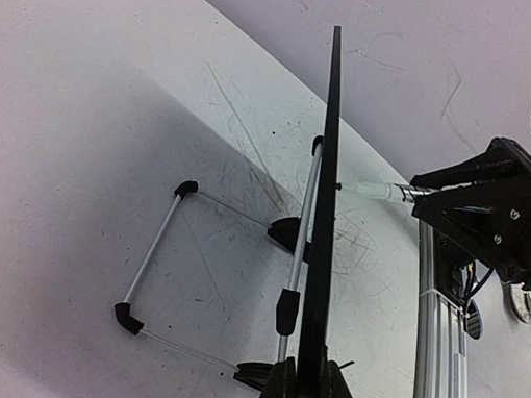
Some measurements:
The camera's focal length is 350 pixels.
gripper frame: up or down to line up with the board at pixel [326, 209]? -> Up.
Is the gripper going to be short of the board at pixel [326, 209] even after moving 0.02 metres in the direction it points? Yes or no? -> Yes.
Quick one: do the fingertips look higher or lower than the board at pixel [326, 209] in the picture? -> Lower.
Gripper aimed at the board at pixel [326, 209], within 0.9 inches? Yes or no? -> No.
